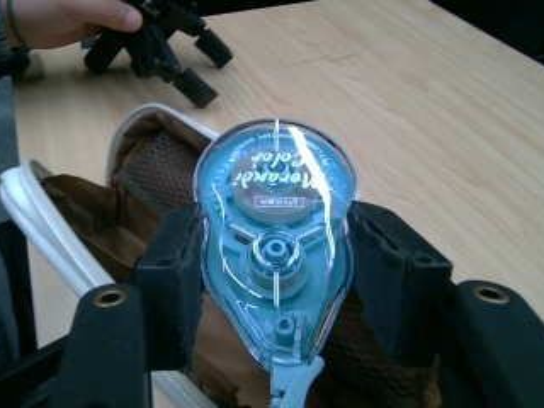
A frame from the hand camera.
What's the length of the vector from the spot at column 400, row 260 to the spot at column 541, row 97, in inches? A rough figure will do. 19
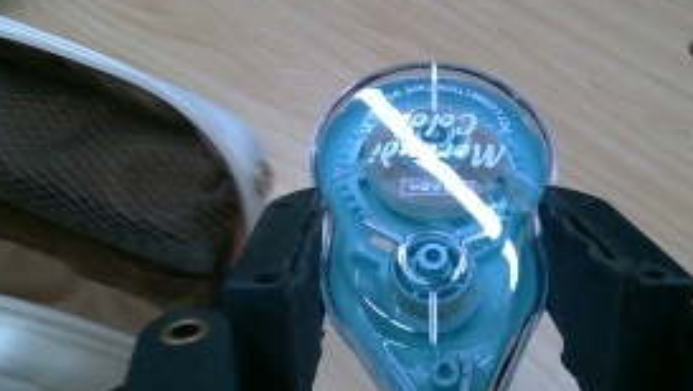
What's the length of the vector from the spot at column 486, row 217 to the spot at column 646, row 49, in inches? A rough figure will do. 13
